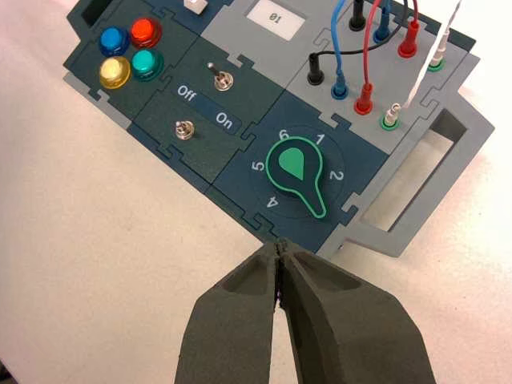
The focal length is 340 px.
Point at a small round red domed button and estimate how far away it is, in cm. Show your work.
Pixel: (146, 30)
Edges: (130, 33), (161, 33)
Apparent size = 161 - 130 = 31 px
Physical size: about 3.0 cm
Distance = focal length * physical size / apparent size = 340 * 3.0 / 31 = 32.9 cm
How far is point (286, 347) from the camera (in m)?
0.328
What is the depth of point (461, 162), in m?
0.244
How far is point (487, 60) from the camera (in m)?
0.336
